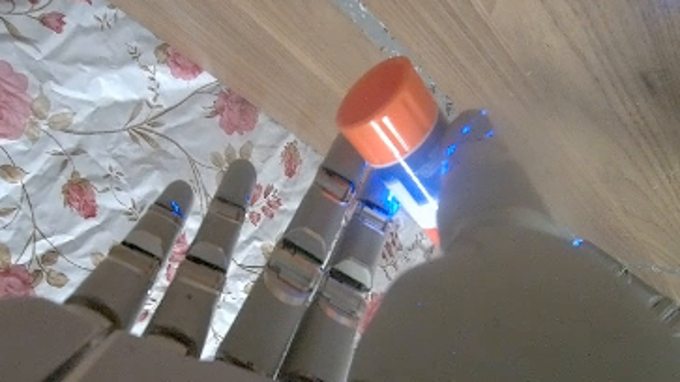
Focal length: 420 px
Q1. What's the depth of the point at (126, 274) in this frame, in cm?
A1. approx. 10.3 centimeters

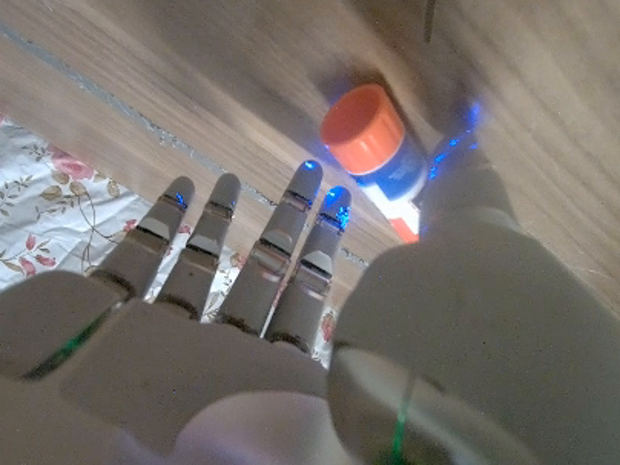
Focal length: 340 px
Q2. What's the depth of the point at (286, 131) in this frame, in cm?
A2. approx. 18.2 centimeters

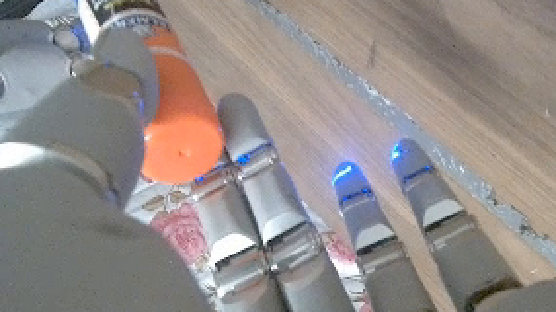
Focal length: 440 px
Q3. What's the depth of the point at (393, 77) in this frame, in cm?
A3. approx. 28.0 centimeters

